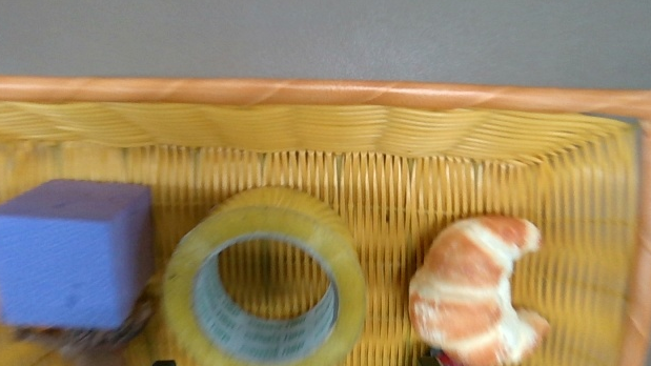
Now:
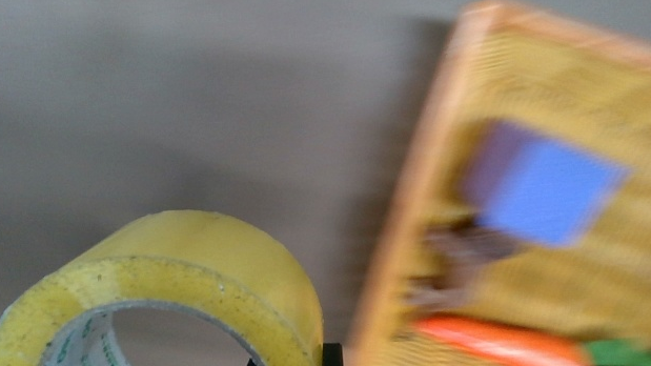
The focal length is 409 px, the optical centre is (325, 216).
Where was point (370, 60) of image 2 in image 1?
out of view
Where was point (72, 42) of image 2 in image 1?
out of view
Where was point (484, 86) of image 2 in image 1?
[3, 162]
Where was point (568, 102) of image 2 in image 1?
[113, 150]
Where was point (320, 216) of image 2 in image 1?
out of view
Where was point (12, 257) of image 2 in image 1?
out of view
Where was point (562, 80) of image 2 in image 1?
[57, 135]
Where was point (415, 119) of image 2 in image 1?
out of view
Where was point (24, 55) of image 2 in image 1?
out of view
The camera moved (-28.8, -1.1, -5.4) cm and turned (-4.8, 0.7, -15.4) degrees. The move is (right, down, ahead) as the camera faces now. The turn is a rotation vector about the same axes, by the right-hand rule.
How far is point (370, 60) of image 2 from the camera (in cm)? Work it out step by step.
In image 1: out of view, so can't triangulate
Depth by eye: about 29.0 cm
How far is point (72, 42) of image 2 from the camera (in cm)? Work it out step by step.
In image 1: out of view, so can't triangulate
Depth by eye: about 29.8 cm
